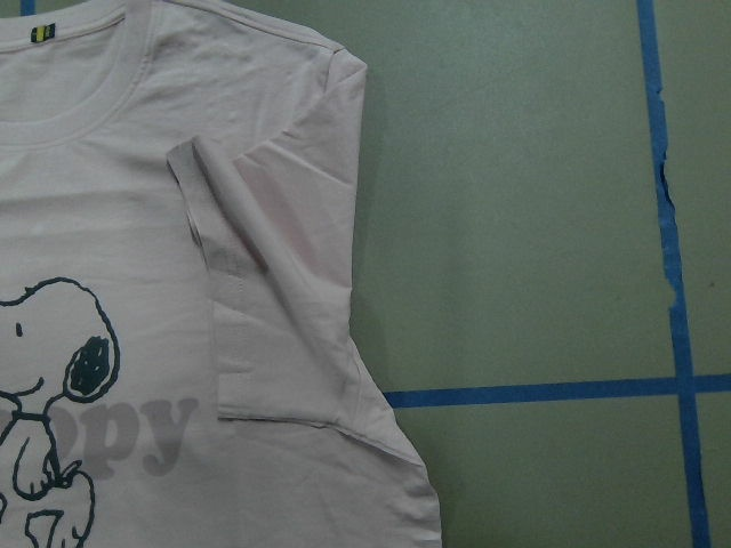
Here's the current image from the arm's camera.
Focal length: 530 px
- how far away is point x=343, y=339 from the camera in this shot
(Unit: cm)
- 31.1 centimeters.
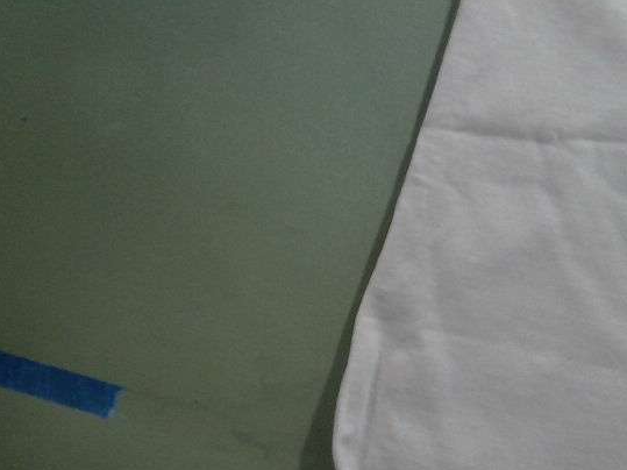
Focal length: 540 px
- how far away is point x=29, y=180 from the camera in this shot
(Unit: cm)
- 16.1 centimeters.
